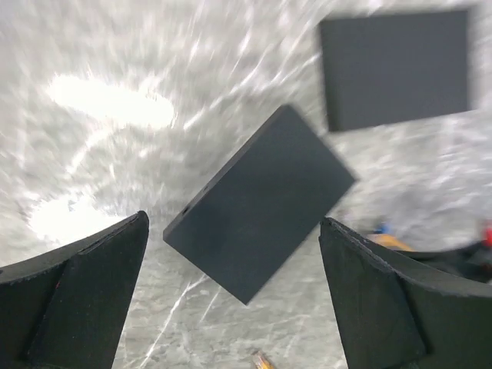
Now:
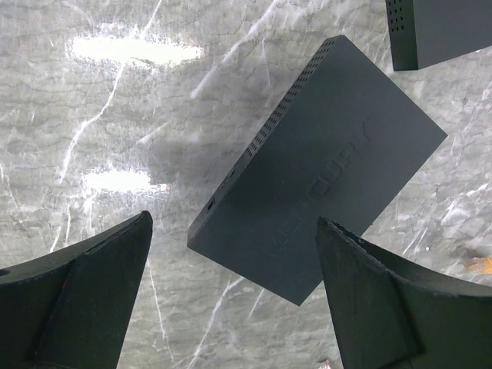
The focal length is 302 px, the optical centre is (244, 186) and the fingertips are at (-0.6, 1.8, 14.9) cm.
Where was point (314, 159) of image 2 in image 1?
[268, 184]
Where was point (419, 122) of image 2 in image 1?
[338, 168]
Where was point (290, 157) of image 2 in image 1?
[251, 179]
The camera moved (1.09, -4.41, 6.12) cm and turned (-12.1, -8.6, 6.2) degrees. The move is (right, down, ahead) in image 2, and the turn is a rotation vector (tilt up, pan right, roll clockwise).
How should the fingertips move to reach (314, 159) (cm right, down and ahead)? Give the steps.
Match in image 1: (268, 184)
Lens distortion: small
With the camera's turn undone = (268, 184) rotated by (12.1, 8.6, -6.2) degrees = (312, 113)
Shift in y = 113 - 159 = -46 px
Pixels from centre = 113 - 186 = -73 px
Depth = (focal length * move down - pixels from centre * move ahead) / shift = (302 * (-4.41) - (-73) * 6.12) / (-46) = (-1331.82 - (-446.76)) / (-46) = -885.06 / (-46) = 19.2 cm
Right of the camera = (x - centre x) * depth / focal length = (314 - 244) * 19.2 / 302 = 4.5 cm
Down from the camera = (y - centre y) * depth / focal length = (159 - 186) * 19.2 / 302 = -1.7 cm
Offset = (right, down, depth) - fingertips = (4.5, -1.7, 19.2) - (-0.6, 1.8, 14.9) = (5.1, -3.5, 4.3) cm
Would closing now pinch that exact spot? no
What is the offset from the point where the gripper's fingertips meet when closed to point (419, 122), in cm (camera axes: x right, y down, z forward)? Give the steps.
Match in image 1: (338, 168)
Lens distortion: small
With the camera's turn undone = (338, 168) rotated by (12.1, 8.6, -6.2) degrees = (389, 85)
Shift in y = 85 - 122 = -37 px
Pixels from centre = 85 - 186 = -101 px
Depth = (focal length * move down - pixels from centre * move ahead) / shift = (302 * (-4.41) - (-101) * 6.12) / (-37) = (-1331.82 - (-618.12)) / (-37) = -713.7 / (-37) = 19.3 cm
Right of the camera = (x - centre x) * depth / focal length = (419 - 244) * 19.3 / 302 = 11.2 cm
Down from the camera = (y - centre y) * depth / focal length = (122 - 186) * 19.3 / 302 = -4.1 cm
Offset = (right, down, depth) - fingertips = (11.2, -4.1, 19.3) - (-0.6, 1.8, 14.9) = (11.8, -5.9, 4.4) cm
Would closing now pinch that exact spot? no
